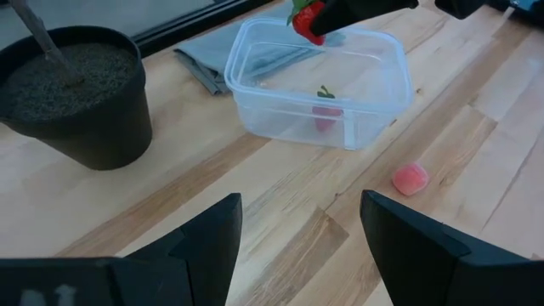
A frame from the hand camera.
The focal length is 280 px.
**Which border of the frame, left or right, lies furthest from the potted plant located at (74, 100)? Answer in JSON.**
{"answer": "right"}

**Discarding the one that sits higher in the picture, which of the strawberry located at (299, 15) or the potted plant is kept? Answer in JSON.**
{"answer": "the potted plant"}

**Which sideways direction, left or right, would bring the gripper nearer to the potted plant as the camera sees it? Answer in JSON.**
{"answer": "left"}

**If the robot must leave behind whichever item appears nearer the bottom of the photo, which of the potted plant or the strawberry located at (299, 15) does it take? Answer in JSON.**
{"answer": "the strawberry"}

